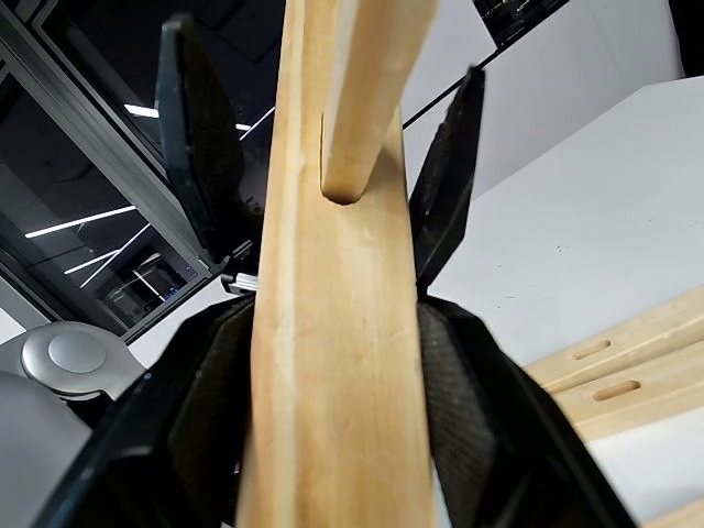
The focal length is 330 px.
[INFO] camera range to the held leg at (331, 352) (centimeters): 7.2
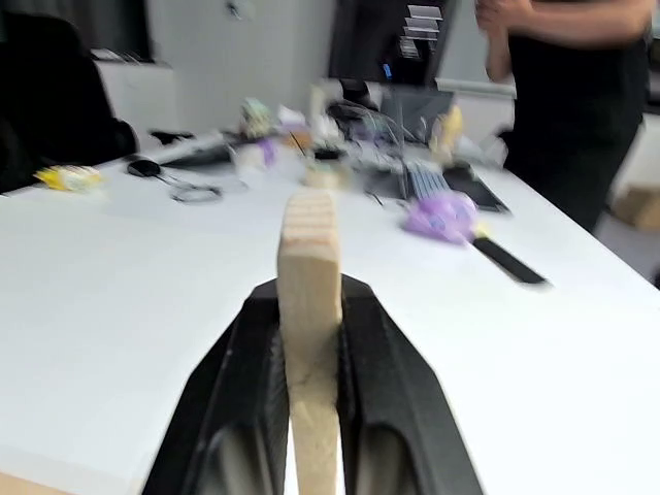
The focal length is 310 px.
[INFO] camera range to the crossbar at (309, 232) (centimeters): 6.4
